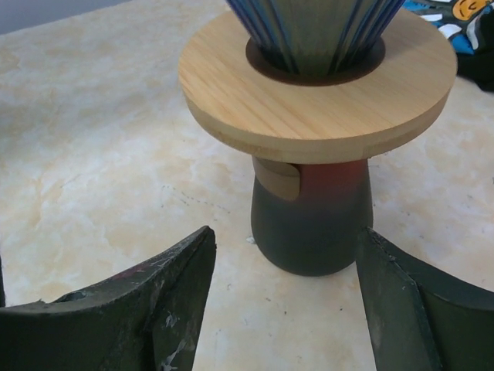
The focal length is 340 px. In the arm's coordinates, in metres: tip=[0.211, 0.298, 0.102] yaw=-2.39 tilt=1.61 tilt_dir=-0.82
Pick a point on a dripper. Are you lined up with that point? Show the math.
Dripper: at (313, 23)
Going straight down, the gripper lands at: (287, 233)
Gap right in the picture ≈ 0.011 m
Gap up in the picture ≈ 0.028 m
Picture right, in the arm's axes = (cos(yaw), sin(yaw)) = (cos(-2.39), sin(-2.39)) = (-0.731, -0.683)
Picture up, in the arm's axes = (-sin(yaw), cos(yaw)) = (0.683, -0.731)
Move = gap right × picture right + gap up × picture up = 0.011 × (-0.731, -0.683) + 0.028 × (0.683, -0.731) = (0.011, -0.028) m
New position = tip + move = (0.211, 0.298) + (0.011, -0.028) = (0.222, 0.270) m
Length of the move = √(0.011² + (-0.028)²) = 0.030 m
Lined up (within 0.02 m)? 0.030 ≥ 0.02, so no
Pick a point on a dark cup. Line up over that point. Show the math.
Dark cup: at (312, 225)
Going straight down, the gripper lands at: (287, 233)
Gap right in the picture ≈ 0.012 m
Gap up in the picture ≈ 0.028 m
Picture right, in the arm's axes = (cos(yaw), sin(yaw)) = (cos(-2.39), sin(-2.39)) = (-0.731, -0.683)
Picture up, in the arm's axes = (-sin(yaw), cos(yaw)) = (0.683, -0.731)
Move = gap right × picture right + gap up × picture up = 0.012 × (-0.731, -0.683) + 0.028 × (0.683, -0.731) = (0.010, -0.029) m
New position = tip + move = (0.211, 0.298) + (0.010, -0.029) = (0.221, 0.269) m
Length of the move = √(0.010² + (-0.029)²) = 0.031 m
Lined up to begin with (within 0.02 m)? 0.031 ≥ 0.02, so no
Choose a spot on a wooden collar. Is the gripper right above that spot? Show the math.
Wooden collar: at (317, 78)
Going straight down, the gripper lands at: (287, 233)
Gap right in the picture ≈ 0.014 m
Gap up in the picture ≈ 0.035 m
Picture right, in the arm's axes = (cos(yaw), sin(yaw)) = (cos(-2.39), sin(-2.39)) = (-0.731, -0.683)
Picture up, in the arm's axes = (-sin(yaw), cos(yaw)) = (0.683, -0.731)
Move = gap right × picture right + gap up × picture up = 0.014 × (-0.731, -0.683) + 0.035 × (0.683, -0.731) = (0.014, -0.035) m
New position = tip + move = (0.211, 0.298) + (0.014, -0.035) = (0.225, 0.263) m
Length of the move = √(0.014² + (-0.035)²) = 0.038 m
Lined up (within 0.02 m)? 0.038 ≥ 0.02, so no
